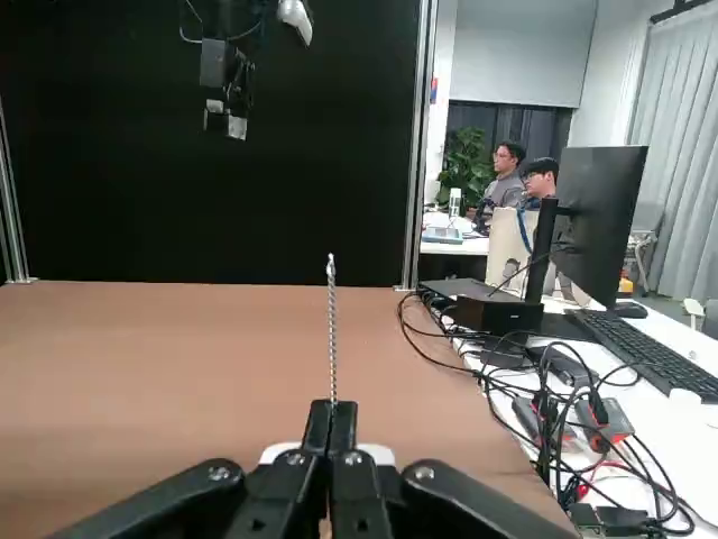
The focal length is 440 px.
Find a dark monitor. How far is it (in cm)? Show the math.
Position in the image: (599, 179)
Edges: (576, 284), (606, 147)
Size in the image = sqrt((606 - 576)**2 + (284 - 147)**2) = 140 px
Physical size ~ 30.9 cm
Distance = focal length * physical size / size in the image = 440 * 30.9 / 140 = 97.1 cm
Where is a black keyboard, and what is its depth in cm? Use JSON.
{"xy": [664, 367], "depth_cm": 86.9}
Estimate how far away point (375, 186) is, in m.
1.280
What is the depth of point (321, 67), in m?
1.182
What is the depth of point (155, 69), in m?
1.145
